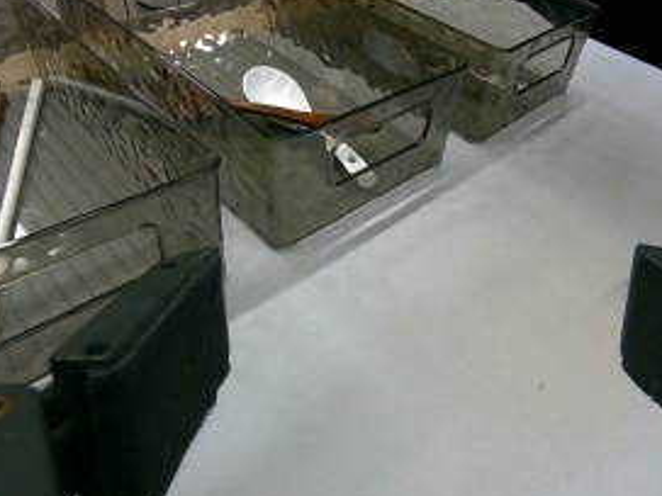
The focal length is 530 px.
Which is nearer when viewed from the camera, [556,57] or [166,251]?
[166,251]

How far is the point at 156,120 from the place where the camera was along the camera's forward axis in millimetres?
270

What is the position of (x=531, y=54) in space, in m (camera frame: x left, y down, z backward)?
(-0.146, -0.141, -0.369)

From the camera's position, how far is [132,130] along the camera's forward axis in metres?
0.303

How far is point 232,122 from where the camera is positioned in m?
0.272

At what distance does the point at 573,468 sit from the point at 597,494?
0.014 metres

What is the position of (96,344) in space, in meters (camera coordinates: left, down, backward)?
(0.030, 0.012, -0.070)

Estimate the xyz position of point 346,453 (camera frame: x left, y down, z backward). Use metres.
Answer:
(-0.007, 0.087, -0.225)

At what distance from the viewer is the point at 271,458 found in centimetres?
22.3

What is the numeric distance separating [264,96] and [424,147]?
0.412ft

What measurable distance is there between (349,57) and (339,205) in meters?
0.155

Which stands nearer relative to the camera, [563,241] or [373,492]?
[373,492]

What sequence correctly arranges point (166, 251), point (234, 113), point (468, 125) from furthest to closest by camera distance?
point (468, 125)
point (234, 113)
point (166, 251)

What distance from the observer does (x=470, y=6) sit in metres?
0.503

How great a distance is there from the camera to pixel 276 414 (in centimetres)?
23.6

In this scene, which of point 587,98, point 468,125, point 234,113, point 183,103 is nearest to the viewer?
point 234,113

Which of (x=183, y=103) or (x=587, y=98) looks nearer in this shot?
(x=183, y=103)

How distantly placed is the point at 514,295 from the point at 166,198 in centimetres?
19.0

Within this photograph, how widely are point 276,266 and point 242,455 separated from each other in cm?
10.6

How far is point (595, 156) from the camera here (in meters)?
0.397

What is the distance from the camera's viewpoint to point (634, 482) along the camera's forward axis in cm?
22.0

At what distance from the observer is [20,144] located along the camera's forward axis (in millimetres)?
349

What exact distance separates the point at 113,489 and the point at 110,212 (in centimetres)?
15.7
